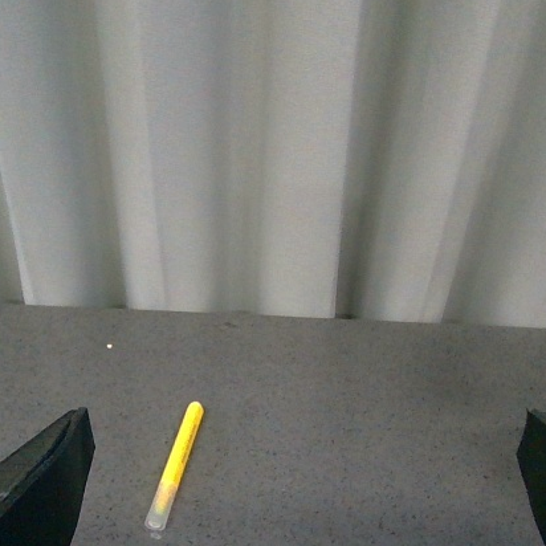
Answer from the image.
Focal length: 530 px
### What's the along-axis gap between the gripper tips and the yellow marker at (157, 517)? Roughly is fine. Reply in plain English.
0.19 metres more.

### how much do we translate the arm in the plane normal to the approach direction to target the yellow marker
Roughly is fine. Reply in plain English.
The offset is 0.08 metres to the left and 0.26 metres down.

